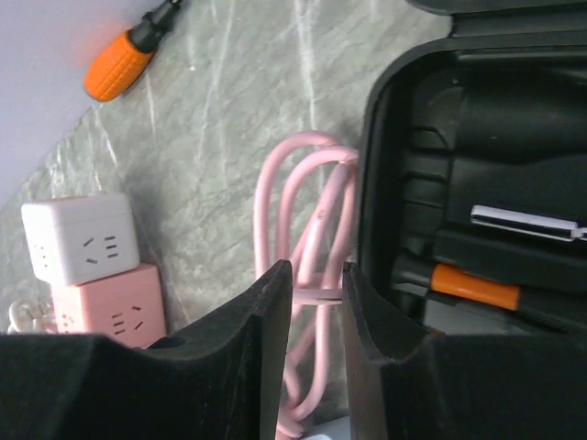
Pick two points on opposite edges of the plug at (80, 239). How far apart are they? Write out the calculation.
True span ≈ 5.9 cm
Edge pixels: (73, 197), (88, 282)
Span in pixels = sqrt((88 - 73)^2 + (282 - 197)^2) = 86 px
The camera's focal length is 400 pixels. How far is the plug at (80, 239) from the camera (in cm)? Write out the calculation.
Depth = focal length * true span / span in pixels = 400 * 5.9 / 86 = 27.4 cm
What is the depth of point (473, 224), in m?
0.154
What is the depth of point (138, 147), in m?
0.312
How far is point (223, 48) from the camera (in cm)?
24.4
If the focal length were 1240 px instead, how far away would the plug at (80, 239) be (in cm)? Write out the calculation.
Depth = focal length * true span / span in pixels = 1240 * 5.9 / 86 = 85.1 cm
